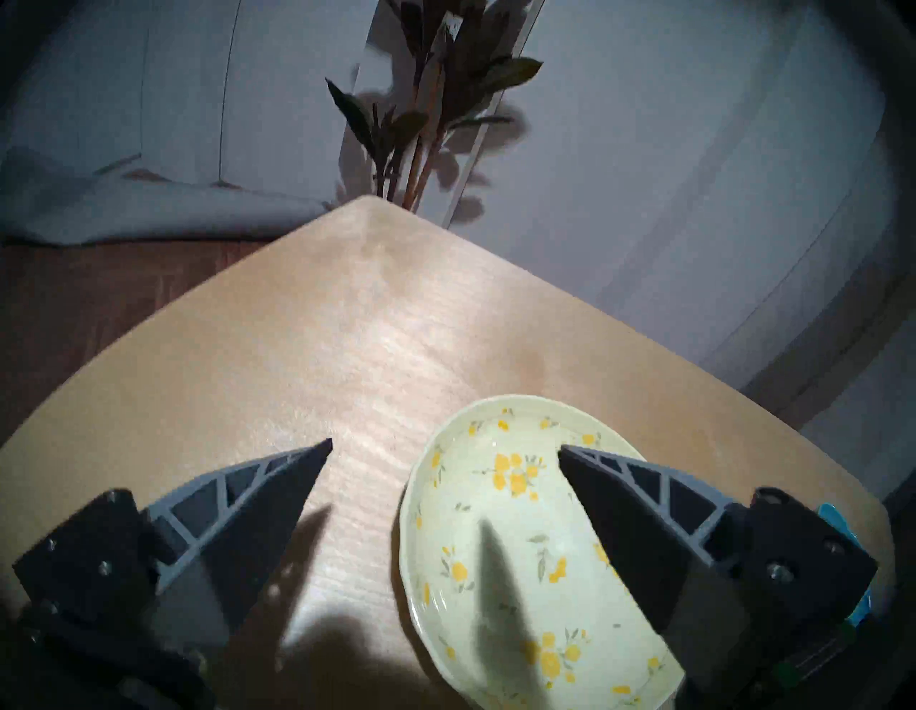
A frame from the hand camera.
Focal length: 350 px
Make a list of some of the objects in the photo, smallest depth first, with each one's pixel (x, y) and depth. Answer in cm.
yellow floral plate: [513, 595]; 16.4 cm
green leafy plant: [462, 39]; 90.5 cm

